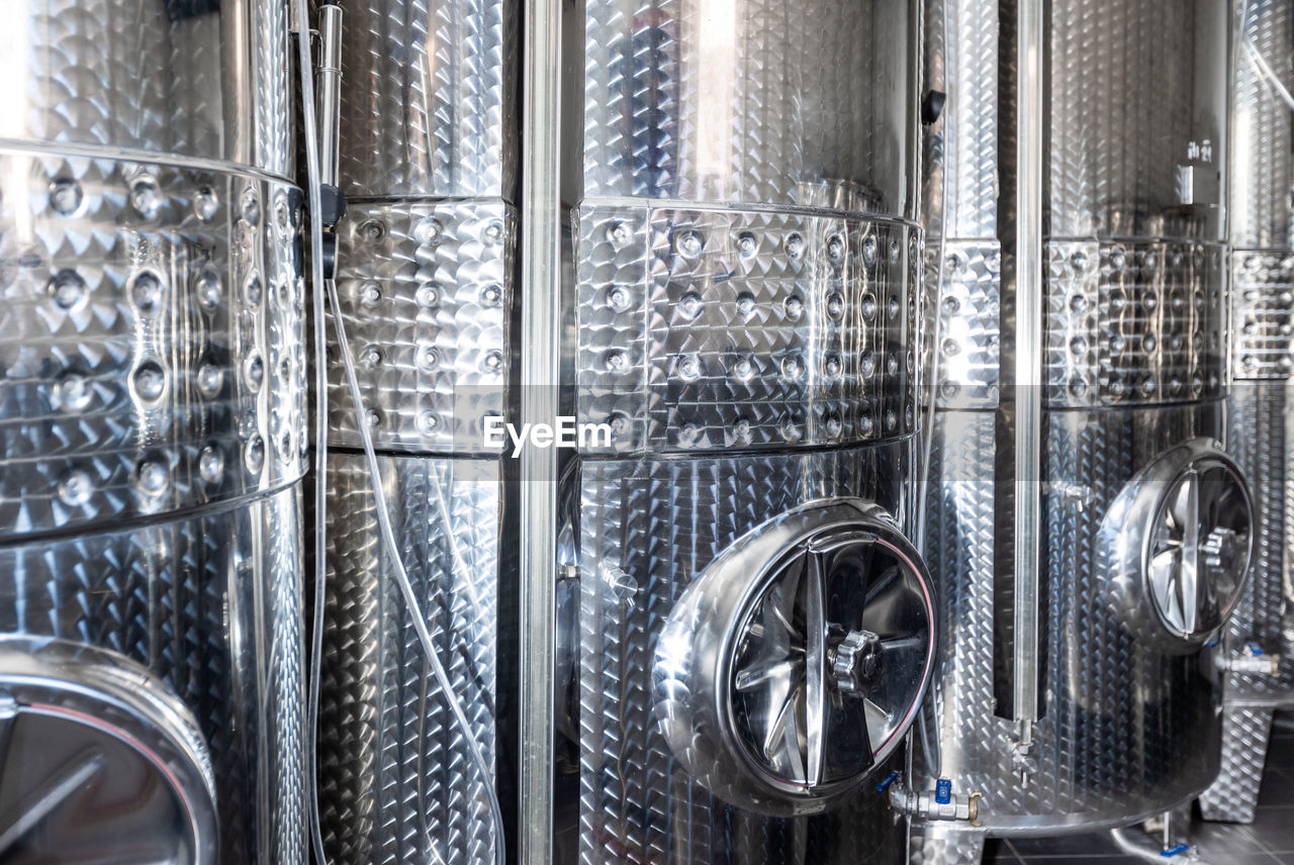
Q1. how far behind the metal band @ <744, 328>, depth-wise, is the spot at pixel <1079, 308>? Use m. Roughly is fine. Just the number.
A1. 0.8

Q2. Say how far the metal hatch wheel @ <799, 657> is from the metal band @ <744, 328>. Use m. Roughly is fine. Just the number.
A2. 0.5

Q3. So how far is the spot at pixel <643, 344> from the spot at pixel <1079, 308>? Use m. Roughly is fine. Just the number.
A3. 1.2

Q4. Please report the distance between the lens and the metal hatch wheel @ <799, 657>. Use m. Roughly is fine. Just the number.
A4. 2.7

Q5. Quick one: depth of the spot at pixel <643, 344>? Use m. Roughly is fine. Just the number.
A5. 2.6

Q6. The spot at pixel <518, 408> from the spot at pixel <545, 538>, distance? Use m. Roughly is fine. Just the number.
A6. 0.2

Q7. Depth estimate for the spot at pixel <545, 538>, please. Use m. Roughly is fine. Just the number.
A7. 2.7

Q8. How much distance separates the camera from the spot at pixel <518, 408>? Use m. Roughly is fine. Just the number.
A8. 2.8

